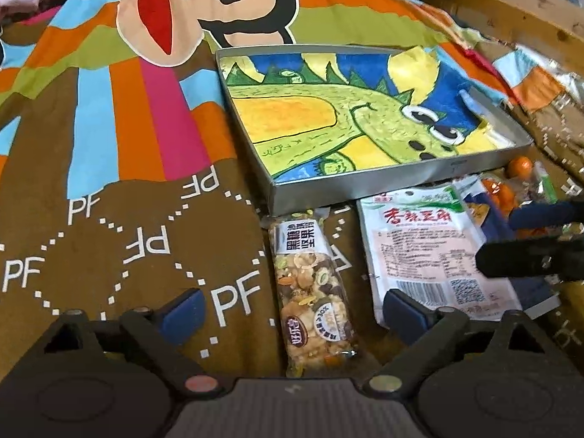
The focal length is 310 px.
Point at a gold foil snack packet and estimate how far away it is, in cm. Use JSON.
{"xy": [318, 334], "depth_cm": 15.2}
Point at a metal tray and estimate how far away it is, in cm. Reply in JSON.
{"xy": [285, 196], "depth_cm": 22.2}
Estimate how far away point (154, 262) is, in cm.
18.1
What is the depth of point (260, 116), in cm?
31.2
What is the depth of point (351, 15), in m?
0.433
